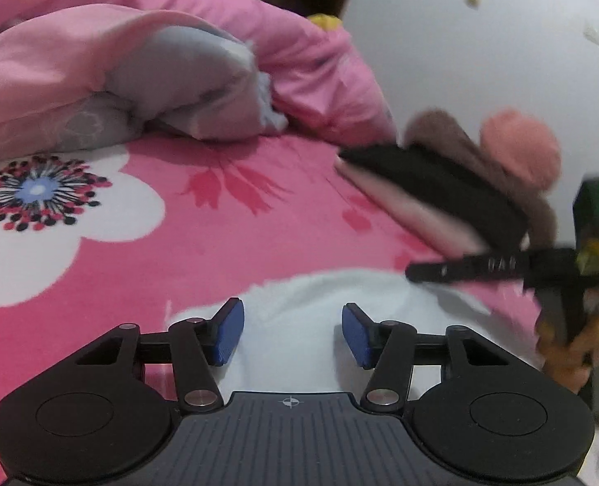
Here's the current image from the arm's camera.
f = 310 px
**Question:** how far away is the white garment @ x=312, y=295 from the camera in this shot
I need it in millimeters.
**Answer:** The camera is 156 millimeters from the white garment @ x=312, y=295.

**Question:** Looking at this photo, what's the depth of the spot at pixel x=142, y=180? I need it in millimeters.
**Answer:** The depth is 260 millimeters.

**Question:** Looking at this photo, what's the depth of the spot at pixel x=182, y=300? I need it in millimeters.
**Answer:** Somewhere near 168 millimeters.

**Question:** Who is nearer to the camera, the spot at pixel x=347, y=264 or the pink flowered bed sheet @ x=208, y=233?
**Answer:** The pink flowered bed sheet @ x=208, y=233 is in front.

**Question:** Is it the case that the spot at pixel x=178, y=95 lies farther from the camera than the spot at pixel x=495, y=107? Write 1 for yes and 0 for no.
**Answer:** 0

**Question:** the spot at pixel x=442, y=137 vs the spot at pixel x=222, y=330, which is further away
**Answer:** I think the spot at pixel x=442, y=137.

**Question:** Tell me the distance between the spot at pixel x=182, y=300 and the pink flowered bed sheet @ x=208, y=233. I need it in millimeters.
**Answer:** Best guess: 78 millimeters.

